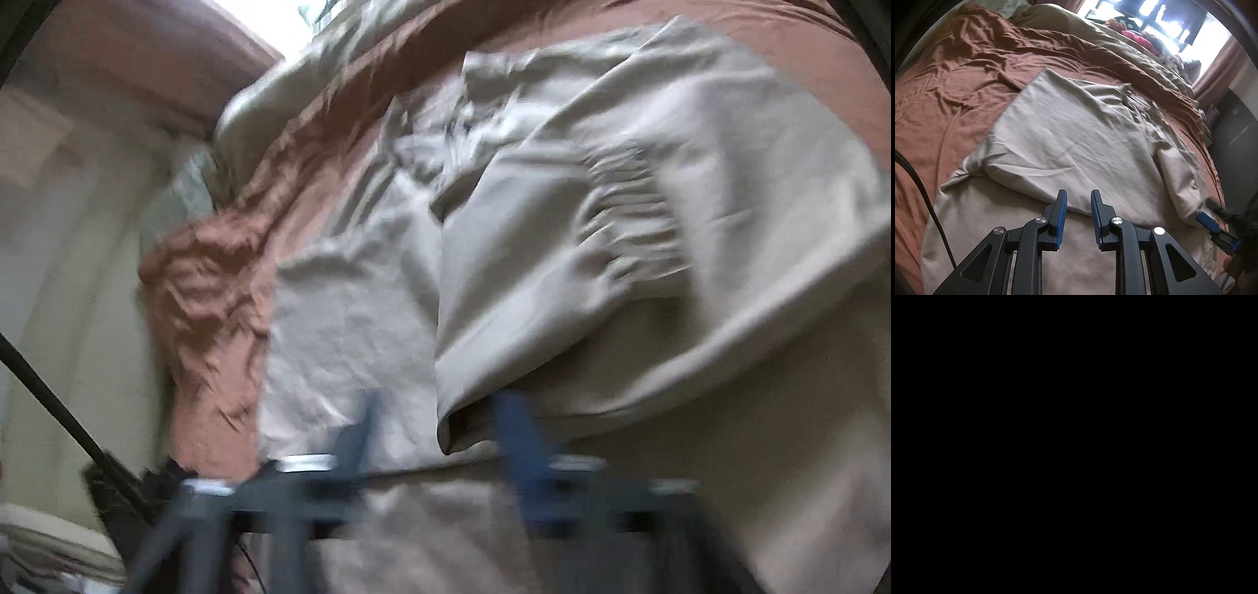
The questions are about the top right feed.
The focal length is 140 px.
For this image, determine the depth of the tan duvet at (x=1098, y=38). 617 millimetres.
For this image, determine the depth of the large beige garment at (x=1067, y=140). 214 millimetres.
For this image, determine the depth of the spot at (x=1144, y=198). 205 millimetres.
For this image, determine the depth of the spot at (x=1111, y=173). 211 millimetres.
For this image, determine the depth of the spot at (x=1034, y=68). 335 millimetres.
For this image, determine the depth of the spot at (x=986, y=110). 198 millimetres.
